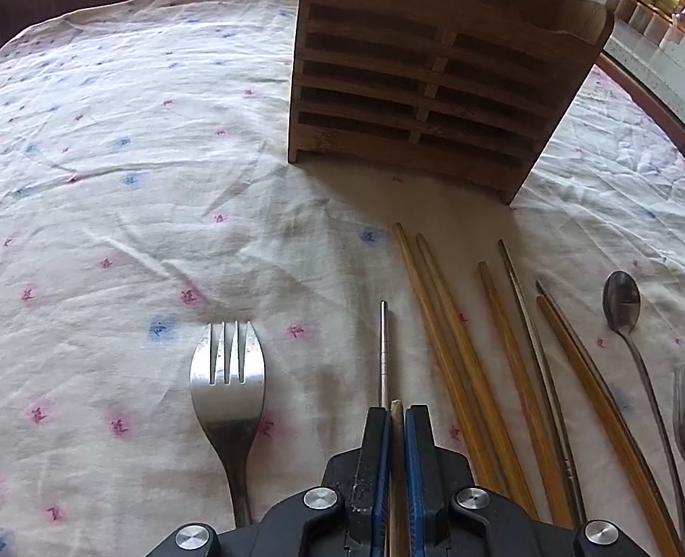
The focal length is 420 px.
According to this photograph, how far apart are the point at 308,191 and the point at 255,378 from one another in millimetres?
111

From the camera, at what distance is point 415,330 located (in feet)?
0.587

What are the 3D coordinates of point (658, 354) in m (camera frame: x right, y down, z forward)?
(0.185, 0.042, 0.192)

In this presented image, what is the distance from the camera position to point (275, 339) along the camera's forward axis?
167 mm

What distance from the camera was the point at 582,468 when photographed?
0.148 m

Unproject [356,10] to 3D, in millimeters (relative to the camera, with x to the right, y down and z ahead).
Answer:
(3, -122, 162)

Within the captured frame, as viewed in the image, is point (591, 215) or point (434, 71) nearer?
point (434, 71)

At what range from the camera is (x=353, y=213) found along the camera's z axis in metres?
0.215

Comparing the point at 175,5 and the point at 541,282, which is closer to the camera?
the point at 541,282

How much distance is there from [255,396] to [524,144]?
0.625 feet

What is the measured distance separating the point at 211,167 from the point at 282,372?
0.423ft

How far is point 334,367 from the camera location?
16.4 centimetres

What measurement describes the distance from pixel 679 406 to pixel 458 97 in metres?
0.213

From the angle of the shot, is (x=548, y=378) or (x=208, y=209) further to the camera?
(x=208, y=209)

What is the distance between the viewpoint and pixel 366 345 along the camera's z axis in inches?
6.74

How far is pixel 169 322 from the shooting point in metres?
0.166

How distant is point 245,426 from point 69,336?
92 mm

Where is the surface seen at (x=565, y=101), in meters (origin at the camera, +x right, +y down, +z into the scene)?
(0.114, -0.097, 0.183)

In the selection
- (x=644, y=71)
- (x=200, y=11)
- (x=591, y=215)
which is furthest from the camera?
(x=644, y=71)

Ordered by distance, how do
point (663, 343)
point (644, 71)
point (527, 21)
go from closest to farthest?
point (527, 21) < point (663, 343) < point (644, 71)

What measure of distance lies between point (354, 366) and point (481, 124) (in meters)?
0.145

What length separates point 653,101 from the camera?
0.452 m

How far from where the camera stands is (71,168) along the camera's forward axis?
213mm
